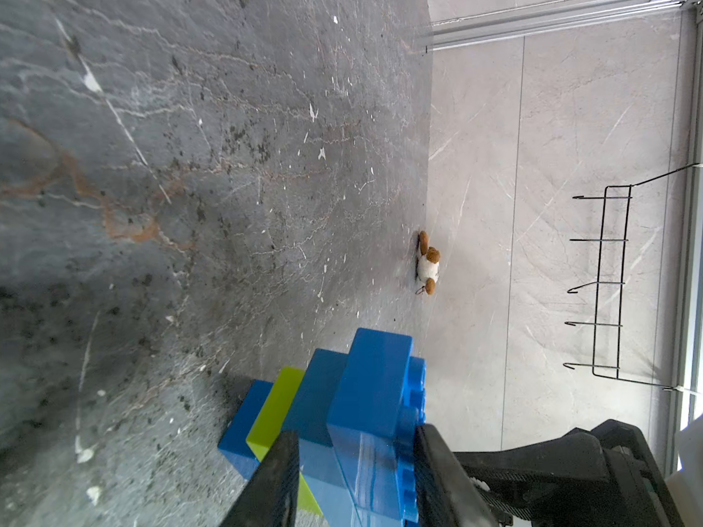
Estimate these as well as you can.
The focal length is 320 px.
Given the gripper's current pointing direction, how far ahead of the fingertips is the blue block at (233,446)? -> roughly 0.03 m
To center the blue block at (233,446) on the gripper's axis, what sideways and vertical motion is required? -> 0.05 m left, then 0.04 m down
